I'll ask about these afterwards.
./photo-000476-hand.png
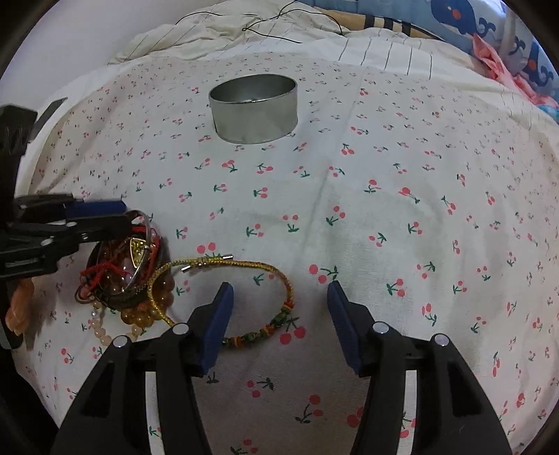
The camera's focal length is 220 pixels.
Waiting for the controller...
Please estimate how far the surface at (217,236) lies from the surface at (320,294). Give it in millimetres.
79
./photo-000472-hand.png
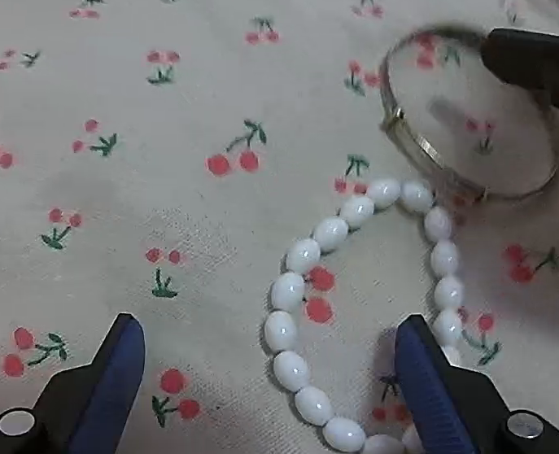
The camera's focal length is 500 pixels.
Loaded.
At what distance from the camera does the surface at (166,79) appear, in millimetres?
143
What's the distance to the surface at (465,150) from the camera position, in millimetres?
147
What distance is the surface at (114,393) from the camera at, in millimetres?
94
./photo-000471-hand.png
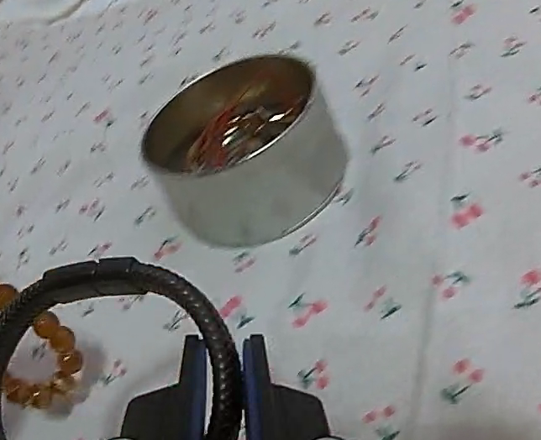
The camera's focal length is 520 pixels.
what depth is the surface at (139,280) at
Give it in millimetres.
137
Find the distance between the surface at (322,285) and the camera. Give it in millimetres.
210
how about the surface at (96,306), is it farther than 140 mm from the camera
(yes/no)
yes
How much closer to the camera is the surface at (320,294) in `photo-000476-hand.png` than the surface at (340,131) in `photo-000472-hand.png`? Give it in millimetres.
29
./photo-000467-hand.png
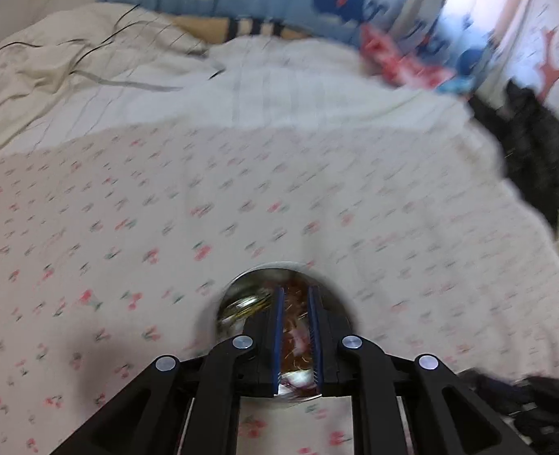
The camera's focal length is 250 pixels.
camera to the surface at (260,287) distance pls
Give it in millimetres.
169
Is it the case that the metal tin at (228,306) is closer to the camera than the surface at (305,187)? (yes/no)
yes
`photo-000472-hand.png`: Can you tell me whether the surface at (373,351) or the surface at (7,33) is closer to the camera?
surface at (373,351)
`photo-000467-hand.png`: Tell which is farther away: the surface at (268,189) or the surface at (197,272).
surface at (268,189)
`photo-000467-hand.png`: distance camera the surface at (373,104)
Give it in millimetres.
488
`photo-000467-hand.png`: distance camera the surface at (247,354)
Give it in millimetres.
73
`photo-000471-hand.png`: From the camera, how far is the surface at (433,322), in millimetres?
169
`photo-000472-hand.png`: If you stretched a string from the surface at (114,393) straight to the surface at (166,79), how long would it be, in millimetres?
92
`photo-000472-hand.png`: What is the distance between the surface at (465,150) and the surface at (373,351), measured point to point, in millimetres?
68
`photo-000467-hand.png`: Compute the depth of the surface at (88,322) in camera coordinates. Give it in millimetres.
136
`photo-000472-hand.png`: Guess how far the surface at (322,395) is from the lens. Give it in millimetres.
115
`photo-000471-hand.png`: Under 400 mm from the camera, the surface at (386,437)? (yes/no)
yes
